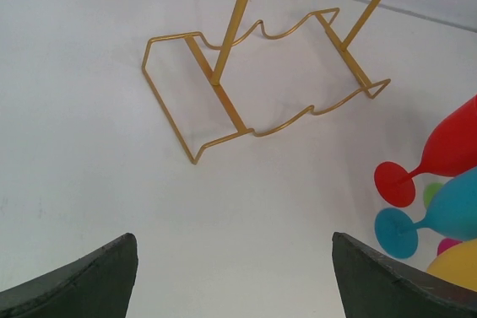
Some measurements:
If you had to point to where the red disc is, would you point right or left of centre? Right.
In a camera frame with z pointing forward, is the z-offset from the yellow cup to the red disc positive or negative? Positive.
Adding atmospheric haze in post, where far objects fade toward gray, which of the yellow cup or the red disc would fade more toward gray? The red disc.
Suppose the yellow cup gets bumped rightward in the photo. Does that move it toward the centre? No.
